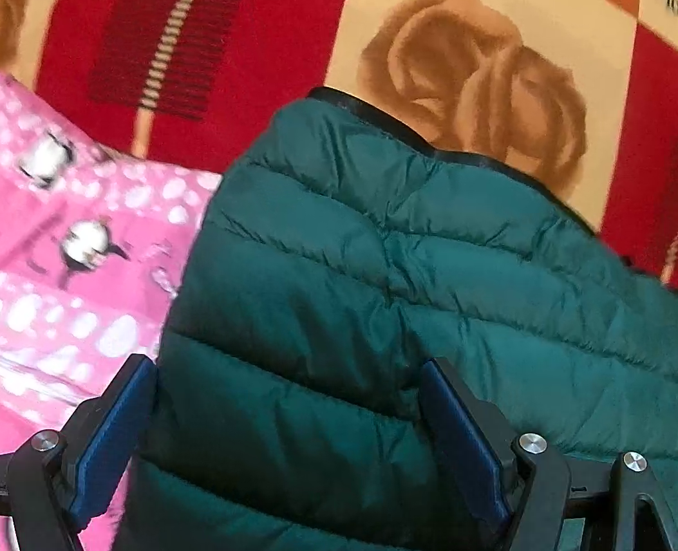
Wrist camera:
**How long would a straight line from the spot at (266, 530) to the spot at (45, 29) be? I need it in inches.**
16.5 inches

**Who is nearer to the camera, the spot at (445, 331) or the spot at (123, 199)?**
the spot at (445, 331)

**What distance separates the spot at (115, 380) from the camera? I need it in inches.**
3.6 inches

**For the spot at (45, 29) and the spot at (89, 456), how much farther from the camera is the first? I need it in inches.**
7.0 inches

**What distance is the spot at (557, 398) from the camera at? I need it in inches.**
4.8 inches

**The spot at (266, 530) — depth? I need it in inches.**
3.6 inches

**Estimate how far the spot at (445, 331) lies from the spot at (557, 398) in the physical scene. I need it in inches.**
1.9 inches

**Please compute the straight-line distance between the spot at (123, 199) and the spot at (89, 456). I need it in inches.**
8.4 inches

